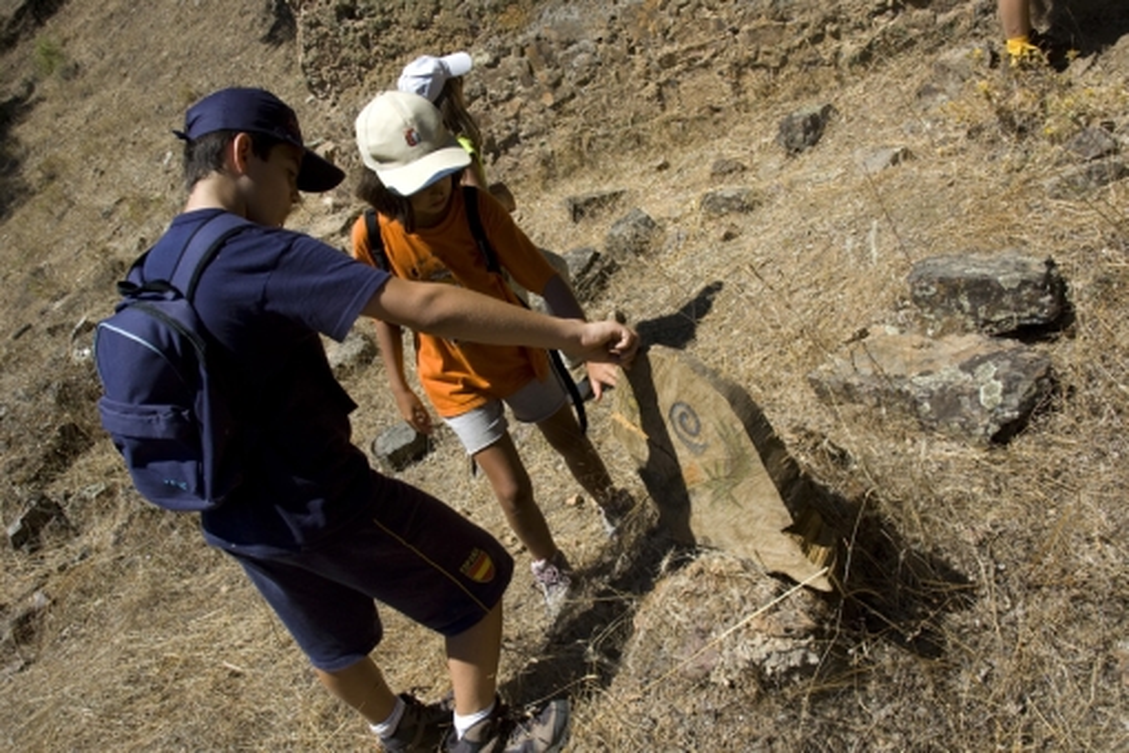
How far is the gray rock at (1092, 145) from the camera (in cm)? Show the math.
Opposite edges: (1068, 150), (1114, 136)
Physical span ≈ 20.5 cm
Span in pixels = √((1114 − 1068)² + (150 − 136)²) = 48 px
Focal length ≈ 890 px
Distance = focal length × physical span ÷ span in pixels = 890 × 20.5 ÷ 48 = 380.1 cm
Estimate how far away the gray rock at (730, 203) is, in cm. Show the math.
Opposite edges: (699, 205), (759, 197)
Physical span ≈ 35.0 cm
Span in pixels = √((759 − 699)² + (205 − 197)²) = 61 px
Distance = focal length × physical span ÷ span in pixels = 890 × 35.0 ÷ 61 = 510.7 cm
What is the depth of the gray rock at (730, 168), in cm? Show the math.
Opposite edges: (709, 175), (746, 166)
Physical span ≈ 24.1 cm
Span in pixels = √((746 − 709)² + (175 − 166)²) = 38 px
Distance = focal length × physical span ÷ span in pixels = 890 × 24.1 ÷ 38 = 564.4 cm
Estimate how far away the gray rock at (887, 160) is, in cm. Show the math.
Opposite edges: (858, 167), (911, 151)
Physical span ≈ 28.5 cm
Span in pixels = √((911 − 858)² + (167 − 151)²) = 55 px
Distance = focal length × physical span ÷ span in pixels = 890 × 28.5 ÷ 55 = 461.2 cm
